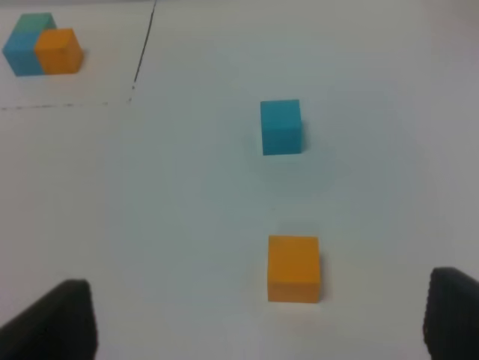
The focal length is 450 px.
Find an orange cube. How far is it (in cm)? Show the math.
Pixel: (293, 268)
Opposite edges: (294, 236), (294, 302)
Apparent span = 302 - 236 = 66 px
Actual span ≈ 5.2 cm
Distance = focal length * actual span / apparent span = 450 * 5.2 / 66 = 35.5 cm
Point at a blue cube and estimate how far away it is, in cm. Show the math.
Pixel: (281, 126)
Opposite edges: (280, 101), (283, 154)
Apparent span = sqrt((283 - 280)^2 + (154 - 101)^2) = 53 px
Actual span ≈ 5.4 cm
Distance = focal length * actual span / apparent span = 450 * 5.4 / 53 = 45.8 cm
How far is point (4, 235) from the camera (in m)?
0.412
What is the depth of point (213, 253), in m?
0.398
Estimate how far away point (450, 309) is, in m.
0.106
